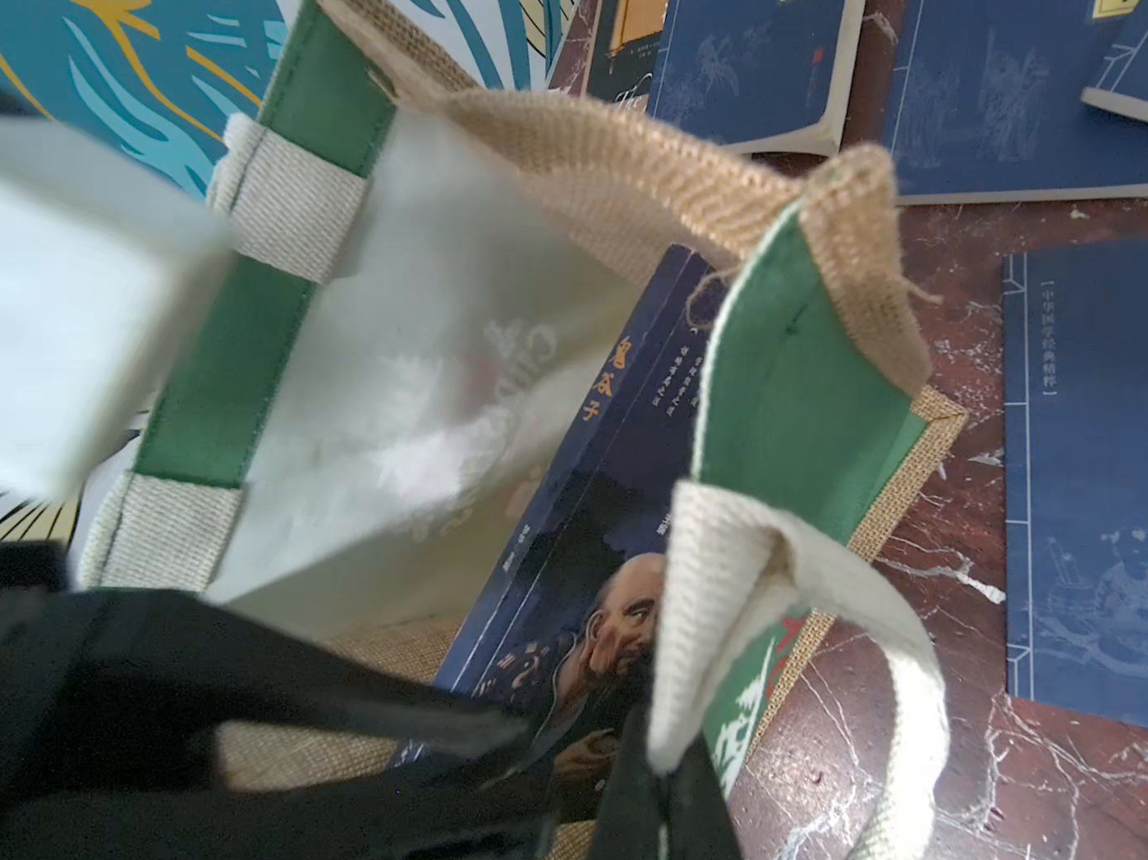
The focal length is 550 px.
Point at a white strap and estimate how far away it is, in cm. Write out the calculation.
Location: (286, 198)
Edges: (253, 258), (301, 147)
Apparent span = sqrt((301 - 253)^2 + (258 - 147)^2) = 121 px
Physical span ≈ 3.7 cm
Depth = focal length * physical span / apparent span = 550 * 3.7 / 121 = 16.8 cm
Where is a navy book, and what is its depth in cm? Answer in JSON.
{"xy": [1020, 6], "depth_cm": 27.2}
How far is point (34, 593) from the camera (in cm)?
10.1
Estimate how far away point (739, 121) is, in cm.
32.7
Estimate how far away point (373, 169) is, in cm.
18.1
